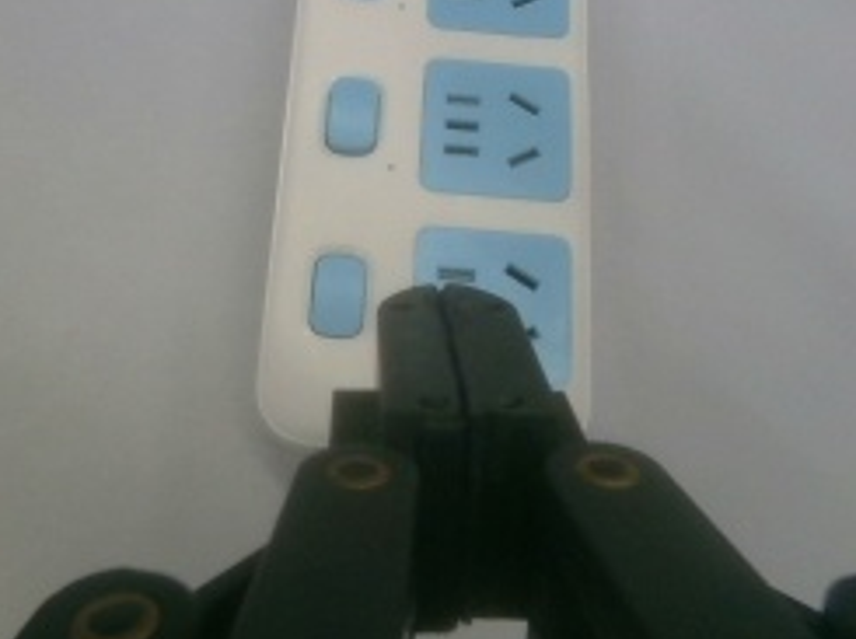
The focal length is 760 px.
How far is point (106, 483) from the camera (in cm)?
17.9
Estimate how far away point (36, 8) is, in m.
0.211
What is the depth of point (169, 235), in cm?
19.5
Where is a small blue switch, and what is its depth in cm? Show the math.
Pixel: (337, 295)
Endpoints: (337, 253), (337, 336)
Size in the image = 336 - 253 = 83 px
Actual size ≈ 1.8 cm
Depth = focal length * actual size / size in the image = 760 * 1.8 / 83 = 16.5 cm
